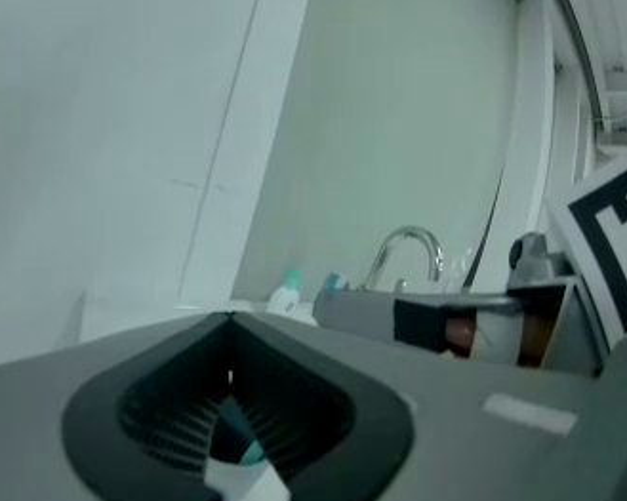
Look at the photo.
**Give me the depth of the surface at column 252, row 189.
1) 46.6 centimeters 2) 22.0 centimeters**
1) 46.6 centimeters

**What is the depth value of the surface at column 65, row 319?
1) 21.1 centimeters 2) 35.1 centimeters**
2) 35.1 centimeters

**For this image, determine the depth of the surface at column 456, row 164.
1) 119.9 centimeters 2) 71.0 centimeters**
1) 119.9 centimeters

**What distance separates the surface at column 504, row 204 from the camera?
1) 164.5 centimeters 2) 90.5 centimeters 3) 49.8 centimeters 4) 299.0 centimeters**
1) 164.5 centimeters

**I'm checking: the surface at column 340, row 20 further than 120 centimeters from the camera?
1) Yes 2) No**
2) No

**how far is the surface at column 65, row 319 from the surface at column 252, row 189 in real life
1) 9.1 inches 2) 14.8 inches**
2) 14.8 inches

